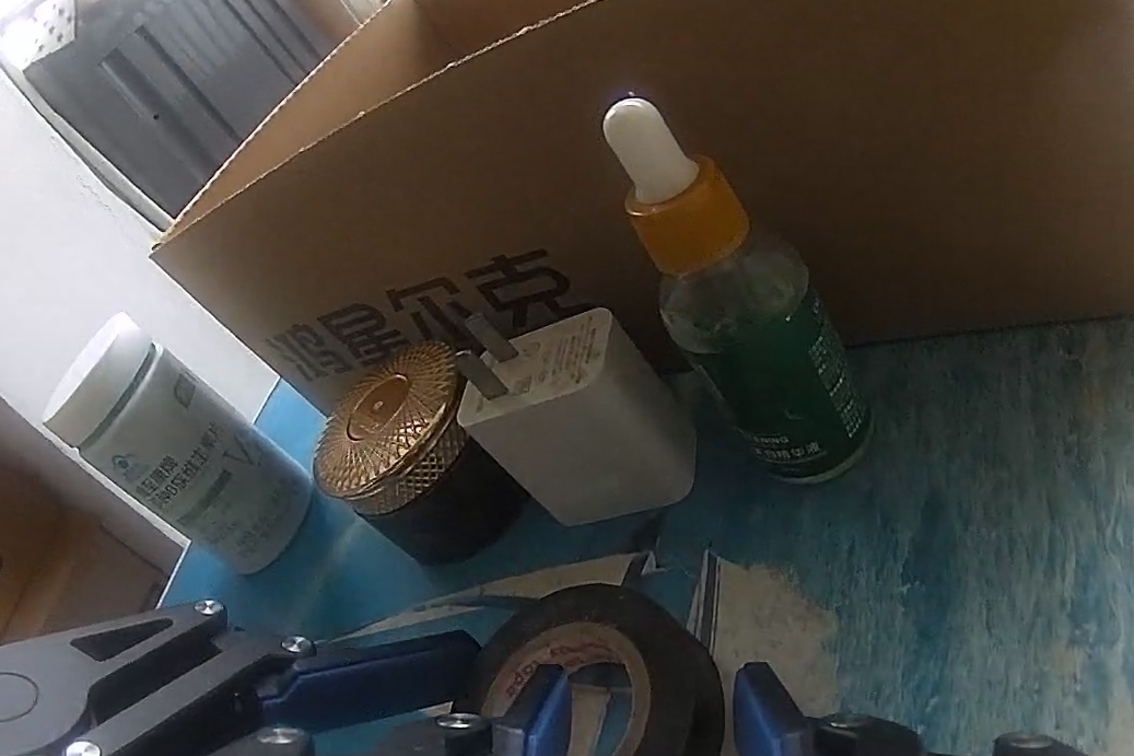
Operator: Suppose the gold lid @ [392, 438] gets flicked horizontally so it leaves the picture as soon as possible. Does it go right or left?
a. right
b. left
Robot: b
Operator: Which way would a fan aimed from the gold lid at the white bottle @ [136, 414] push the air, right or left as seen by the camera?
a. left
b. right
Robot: a
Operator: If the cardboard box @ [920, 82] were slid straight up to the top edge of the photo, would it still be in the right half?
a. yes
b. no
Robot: a
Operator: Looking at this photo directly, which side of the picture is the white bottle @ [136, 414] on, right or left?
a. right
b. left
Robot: b
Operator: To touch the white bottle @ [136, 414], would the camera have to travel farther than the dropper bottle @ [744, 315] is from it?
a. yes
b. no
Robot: a
